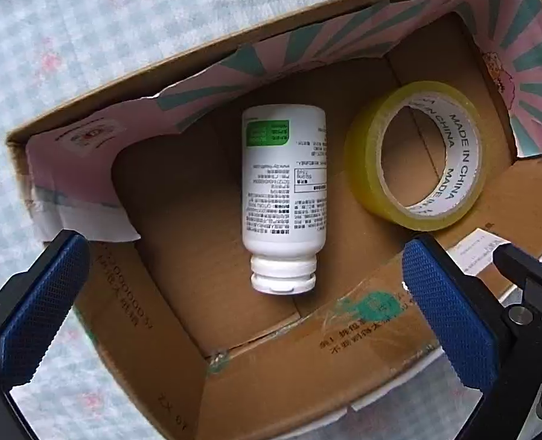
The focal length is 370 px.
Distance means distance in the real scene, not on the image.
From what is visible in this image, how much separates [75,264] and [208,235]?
13.1 cm

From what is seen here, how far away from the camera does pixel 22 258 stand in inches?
8.63

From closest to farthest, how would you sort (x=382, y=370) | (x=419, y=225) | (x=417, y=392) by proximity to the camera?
1. (x=382, y=370)
2. (x=419, y=225)
3. (x=417, y=392)

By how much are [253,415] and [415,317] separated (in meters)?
0.097

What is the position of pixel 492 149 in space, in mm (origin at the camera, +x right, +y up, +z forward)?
(182, 47, 262)

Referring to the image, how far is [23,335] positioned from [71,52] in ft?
0.676

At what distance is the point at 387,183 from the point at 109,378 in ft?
0.807

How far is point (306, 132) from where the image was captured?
0.192 meters

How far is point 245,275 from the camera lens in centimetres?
24.0

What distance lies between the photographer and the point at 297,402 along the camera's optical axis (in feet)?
0.557

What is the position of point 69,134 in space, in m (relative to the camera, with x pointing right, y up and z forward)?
(-0.089, 0.034, 0.143)

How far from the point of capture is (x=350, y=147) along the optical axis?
22.8cm

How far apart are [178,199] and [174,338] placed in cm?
8.6

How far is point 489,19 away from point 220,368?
308 millimetres

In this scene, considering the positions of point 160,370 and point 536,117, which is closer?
point 160,370

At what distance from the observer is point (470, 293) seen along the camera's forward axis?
0.084 metres

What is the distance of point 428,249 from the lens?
0.343 feet

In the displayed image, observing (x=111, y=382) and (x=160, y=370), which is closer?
(x=160, y=370)

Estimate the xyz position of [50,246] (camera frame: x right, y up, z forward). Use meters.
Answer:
(-0.064, -0.011, 0.096)

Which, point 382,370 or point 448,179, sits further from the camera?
point 448,179

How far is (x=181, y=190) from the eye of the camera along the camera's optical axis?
224mm

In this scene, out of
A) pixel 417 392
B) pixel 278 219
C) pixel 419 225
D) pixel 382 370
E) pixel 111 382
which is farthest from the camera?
pixel 417 392

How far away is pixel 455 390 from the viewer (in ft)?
0.947
